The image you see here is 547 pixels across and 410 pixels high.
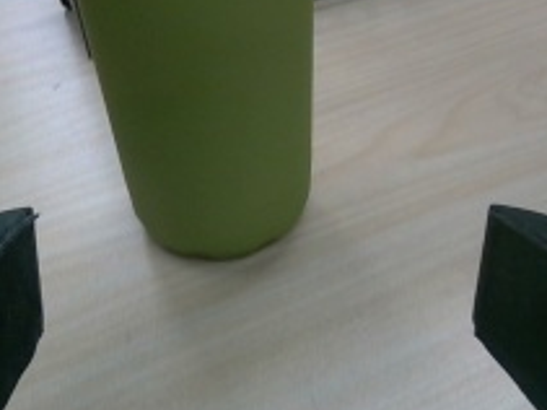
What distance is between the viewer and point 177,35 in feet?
0.49

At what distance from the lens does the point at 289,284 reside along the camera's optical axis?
198mm

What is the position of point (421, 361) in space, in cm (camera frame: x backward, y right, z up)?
(-17.5, 4.4, -4.7)

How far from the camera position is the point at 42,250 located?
0.21m

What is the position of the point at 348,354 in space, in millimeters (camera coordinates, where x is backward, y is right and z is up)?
(-177, 22, -46)

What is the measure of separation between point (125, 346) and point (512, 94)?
0.22 metres

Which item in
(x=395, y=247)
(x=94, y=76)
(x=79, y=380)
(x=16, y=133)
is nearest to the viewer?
(x=79, y=380)

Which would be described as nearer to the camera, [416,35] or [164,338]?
[164,338]

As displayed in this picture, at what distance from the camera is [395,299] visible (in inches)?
7.58

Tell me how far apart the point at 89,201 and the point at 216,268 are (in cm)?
7.0

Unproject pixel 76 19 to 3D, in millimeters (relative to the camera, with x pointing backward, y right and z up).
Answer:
(-386, -140, 132)

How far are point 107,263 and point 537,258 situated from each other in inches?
6.21

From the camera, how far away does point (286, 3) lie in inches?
6.16

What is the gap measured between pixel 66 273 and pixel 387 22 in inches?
9.94

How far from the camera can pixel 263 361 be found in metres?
0.17

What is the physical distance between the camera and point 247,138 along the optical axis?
0.575 ft

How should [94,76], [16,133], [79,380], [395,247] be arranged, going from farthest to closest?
[94,76] > [16,133] > [395,247] > [79,380]

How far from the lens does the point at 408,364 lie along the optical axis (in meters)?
0.17

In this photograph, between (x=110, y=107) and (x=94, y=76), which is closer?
(x=110, y=107)

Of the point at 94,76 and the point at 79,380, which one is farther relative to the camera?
the point at 94,76

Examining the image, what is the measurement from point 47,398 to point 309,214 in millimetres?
115

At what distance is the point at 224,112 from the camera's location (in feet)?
0.55

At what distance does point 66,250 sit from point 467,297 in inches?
5.76
